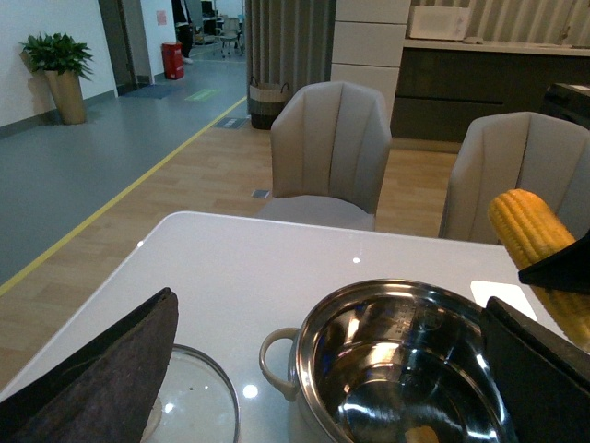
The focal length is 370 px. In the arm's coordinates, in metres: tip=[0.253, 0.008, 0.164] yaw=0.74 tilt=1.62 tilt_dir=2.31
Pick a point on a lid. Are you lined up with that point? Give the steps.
Lid: pixel (197, 411)
Spot straight below the gripper: below the picture
Gap right in the picture ~ -0.114 m
Gap up in the picture ~ 0.211 m
Picture right, in the arm's axes = (cos(yaw), sin(yaw)) = (cos(0.74), sin(0.74)) = (0.738, 0.674)
Picture up, in the arm's axes = (-sin(yaw), cos(yaw)) = (-0.674, 0.738)
Move = gap right * picture right + gap up * picture up = -0.114 * (0.738, 0.674) + 0.211 * (-0.674, 0.738) = (-0.226, 0.079) m
New position = tip + move = (0.253, 0.008) + (-0.226, 0.079) = (0.027, 0.087) m
Length of the move = sqrt((-0.226)**2 + 0.079**2) = 0.239 m
Lined up (within 0.02 m)? 0.239 >= 0.02, so no
